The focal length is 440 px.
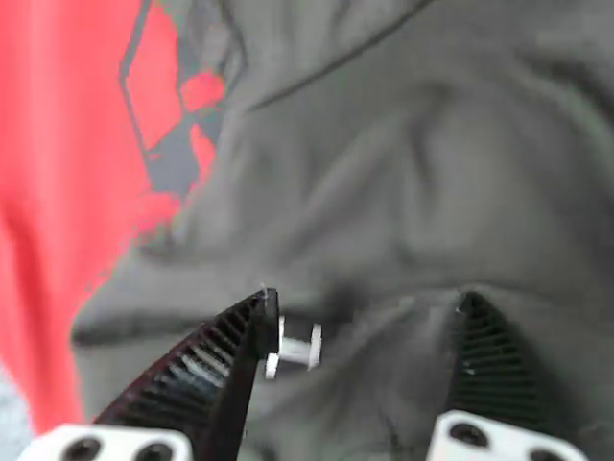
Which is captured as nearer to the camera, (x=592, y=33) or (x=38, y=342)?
(x=592, y=33)

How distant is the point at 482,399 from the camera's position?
87mm

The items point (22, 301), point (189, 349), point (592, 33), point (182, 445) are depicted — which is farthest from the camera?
point (22, 301)

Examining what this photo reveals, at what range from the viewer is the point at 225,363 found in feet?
0.32

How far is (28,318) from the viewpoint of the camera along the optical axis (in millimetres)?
178

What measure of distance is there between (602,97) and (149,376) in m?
0.15

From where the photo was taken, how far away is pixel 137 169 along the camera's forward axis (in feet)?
0.56

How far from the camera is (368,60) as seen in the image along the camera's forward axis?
13.9 centimetres

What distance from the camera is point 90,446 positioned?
0.07 metres

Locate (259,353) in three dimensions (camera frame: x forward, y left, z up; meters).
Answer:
(0.120, 0.010, -0.034)

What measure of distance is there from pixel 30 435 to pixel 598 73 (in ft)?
0.82

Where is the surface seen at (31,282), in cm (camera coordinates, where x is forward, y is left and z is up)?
(17.9, 10.8, -2.2)

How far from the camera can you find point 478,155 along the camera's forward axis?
14.2cm

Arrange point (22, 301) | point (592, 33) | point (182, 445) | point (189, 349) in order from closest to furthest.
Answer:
1. point (182, 445)
2. point (189, 349)
3. point (592, 33)
4. point (22, 301)

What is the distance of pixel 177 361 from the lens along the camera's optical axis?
98 millimetres

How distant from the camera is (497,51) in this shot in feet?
0.47

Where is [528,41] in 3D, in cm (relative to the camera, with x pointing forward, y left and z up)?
(14.0, -7.4, 5.9)

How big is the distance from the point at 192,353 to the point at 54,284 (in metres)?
0.11

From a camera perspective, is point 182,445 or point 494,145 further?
point 494,145

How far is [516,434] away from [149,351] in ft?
0.43

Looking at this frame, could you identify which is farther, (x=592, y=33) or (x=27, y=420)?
(x=27, y=420)

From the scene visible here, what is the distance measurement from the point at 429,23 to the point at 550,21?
39 millimetres
